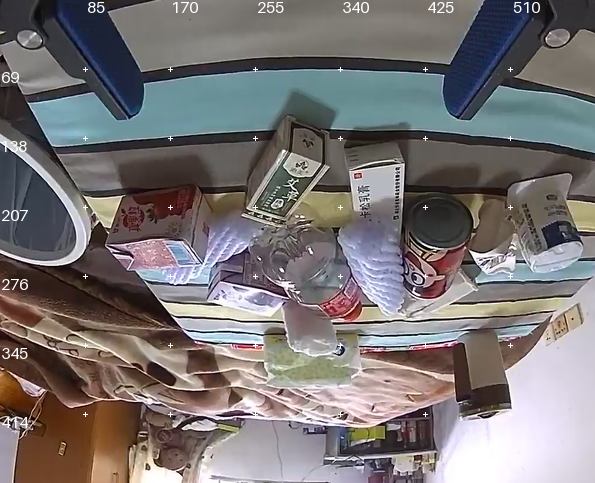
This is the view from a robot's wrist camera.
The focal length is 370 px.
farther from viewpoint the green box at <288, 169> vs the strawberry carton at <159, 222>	The strawberry carton
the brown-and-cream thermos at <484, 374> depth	45.7cm
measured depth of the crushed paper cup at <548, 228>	22.5cm
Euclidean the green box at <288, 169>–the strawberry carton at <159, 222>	10.9cm
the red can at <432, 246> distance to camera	24.1cm
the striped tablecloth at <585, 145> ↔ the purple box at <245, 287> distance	30.6cm
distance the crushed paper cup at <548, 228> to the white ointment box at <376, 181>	14.0cm
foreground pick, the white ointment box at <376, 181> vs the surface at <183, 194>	The white ointment box at <376, 181>
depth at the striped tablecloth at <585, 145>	20.6cm
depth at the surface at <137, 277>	62.4cm
